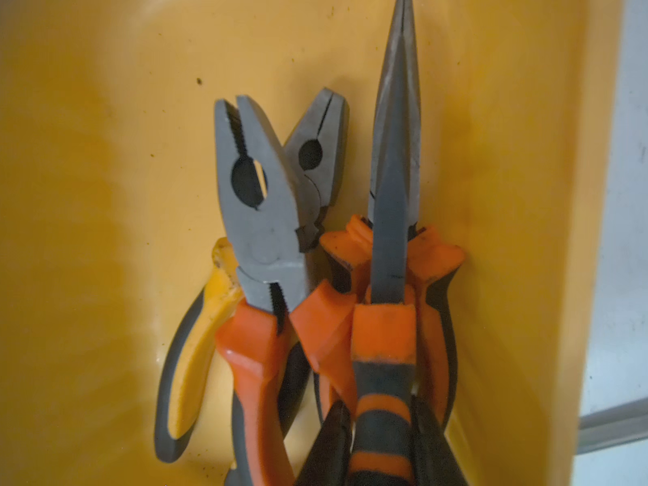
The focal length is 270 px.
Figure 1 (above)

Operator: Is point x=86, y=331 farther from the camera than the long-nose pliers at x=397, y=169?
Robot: yes
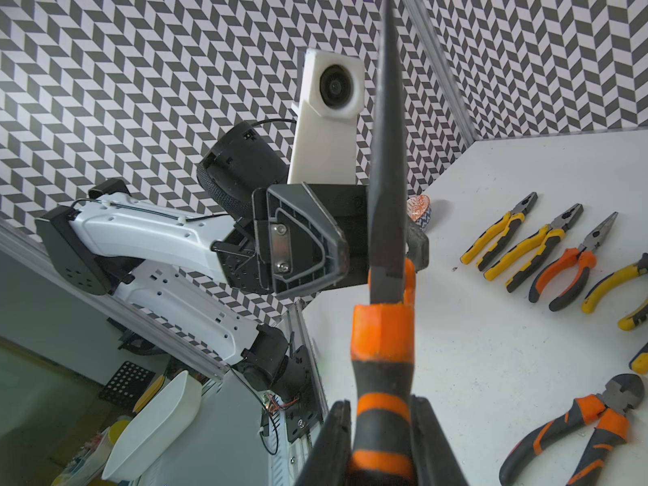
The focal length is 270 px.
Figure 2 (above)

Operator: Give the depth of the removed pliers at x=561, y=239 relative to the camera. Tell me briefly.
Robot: 0.349 meters.
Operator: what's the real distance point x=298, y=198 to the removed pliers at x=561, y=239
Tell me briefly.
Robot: Approximately 0.409 meters.
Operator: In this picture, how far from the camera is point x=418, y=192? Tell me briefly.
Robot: 0.802 meters from the camera.
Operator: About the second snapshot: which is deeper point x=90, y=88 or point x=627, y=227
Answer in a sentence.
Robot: It's point x=90, y=88.
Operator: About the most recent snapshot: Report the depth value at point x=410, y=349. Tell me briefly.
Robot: 0.066 meters from the camera.
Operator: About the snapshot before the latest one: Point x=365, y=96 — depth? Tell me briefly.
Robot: 0.106 meters.
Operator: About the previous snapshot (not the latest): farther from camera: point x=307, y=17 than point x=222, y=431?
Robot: no
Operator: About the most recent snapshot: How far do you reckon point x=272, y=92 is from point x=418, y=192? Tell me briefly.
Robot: Just about 0.467 meters.
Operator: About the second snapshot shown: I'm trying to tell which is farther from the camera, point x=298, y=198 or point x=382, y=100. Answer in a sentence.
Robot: I'd go with point x=298, y=198.
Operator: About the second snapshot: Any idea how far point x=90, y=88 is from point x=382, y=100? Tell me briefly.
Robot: Around 0.737 meters, point to point.
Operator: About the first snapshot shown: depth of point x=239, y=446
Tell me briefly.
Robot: Approximately 0.096 meters.
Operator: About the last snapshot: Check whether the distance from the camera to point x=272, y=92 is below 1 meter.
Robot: yes
